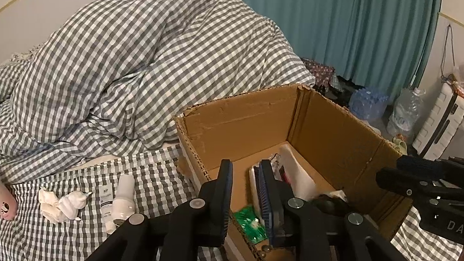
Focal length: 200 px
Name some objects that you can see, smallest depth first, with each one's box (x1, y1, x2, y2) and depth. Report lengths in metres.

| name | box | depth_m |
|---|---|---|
| green plastic packet | [233, 205, 267, 244] | 0.249 |
| white tube | [111, 174, 136, 226] | 0.256 |
| white tube | [100, 181, 116, 235] | 0.291 |
| clear plastic bottle | [387, 88, 424, 143] | 1.210 |

